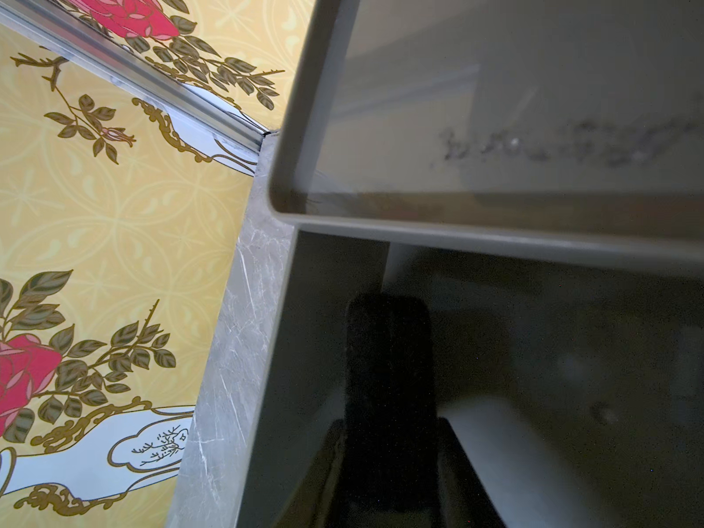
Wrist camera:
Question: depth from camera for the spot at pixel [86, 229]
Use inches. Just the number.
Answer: 19.0

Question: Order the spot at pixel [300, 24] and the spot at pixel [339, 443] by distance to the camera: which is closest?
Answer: spot at pixel [339, 443]

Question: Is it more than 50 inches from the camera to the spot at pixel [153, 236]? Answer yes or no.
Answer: No.

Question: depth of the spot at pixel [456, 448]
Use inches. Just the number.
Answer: 3.0

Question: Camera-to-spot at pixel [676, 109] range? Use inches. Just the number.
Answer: 1.6

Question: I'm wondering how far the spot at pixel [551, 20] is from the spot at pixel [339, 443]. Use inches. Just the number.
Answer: 4.2

